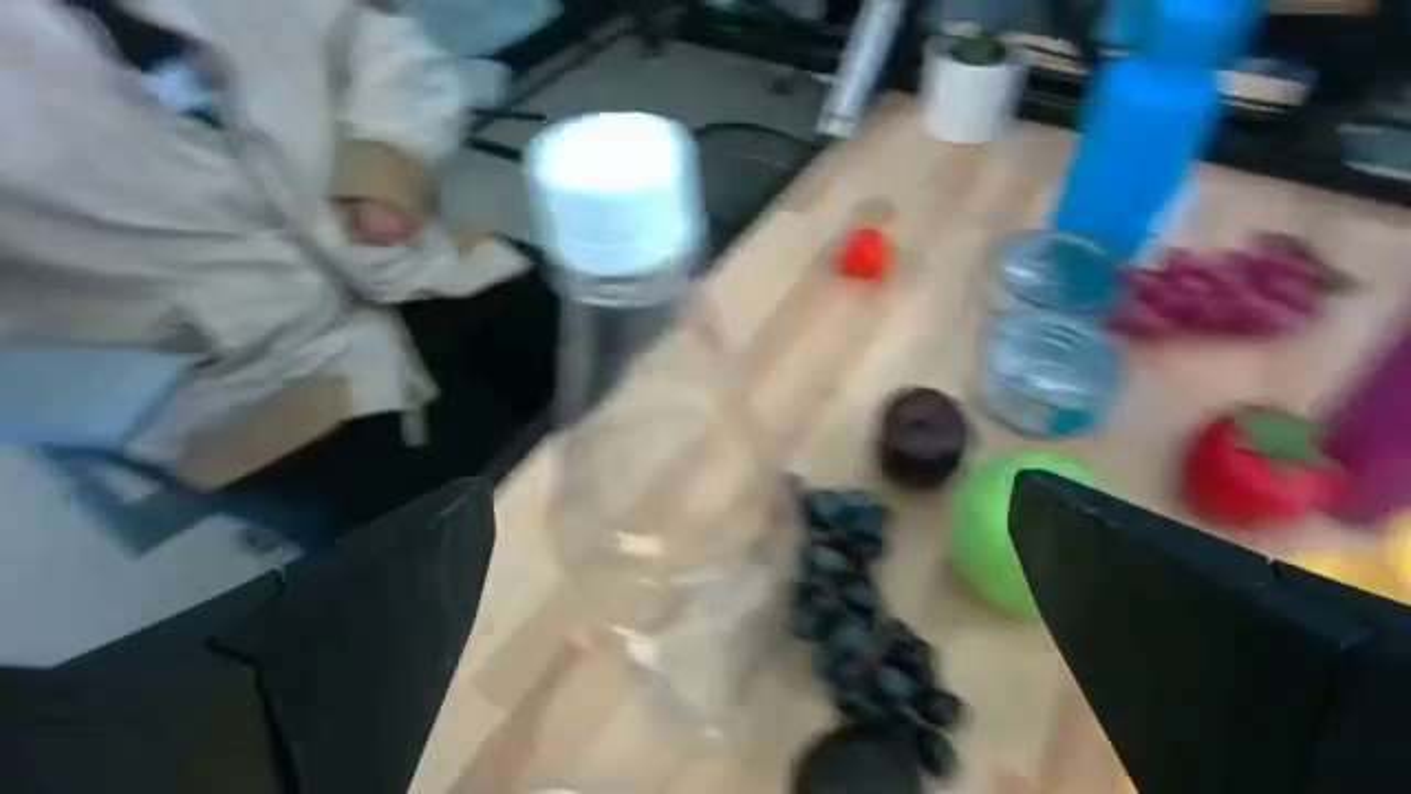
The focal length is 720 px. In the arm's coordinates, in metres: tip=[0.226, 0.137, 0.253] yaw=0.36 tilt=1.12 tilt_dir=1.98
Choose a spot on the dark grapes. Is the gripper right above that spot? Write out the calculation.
Dark grapes: at (869, 629)
Going straight down, the gripper lands: below the picture
Error right in the picture ≈ 0.041 m
Error up in the picture ≈ 0.086 m
Picture right, in the arm's axes = (cos(yaw), sin(yaw)) = (cos(0.36), sin(0.36)) = (0.936, 0.352)
Picture up, in the arm's axes = (-sin(yaw), cos(yaw)) = (-0.352, 0.936)
Move = error right × picture right + error up × picture up = 0.041 × (0.936, 0.352) + 0.086 × (-0.352, 0.936) = (0.008, 0.095) m
Goal = tip + move = (0.226, 0.137) + (0.008, 0.095) = (0.234, 0.232) m
Length of the move = √(0.008² + 0.095²) = 0.095 m
Lined up (within 0.02 m)? 0.095 ≥ 0.02, so no
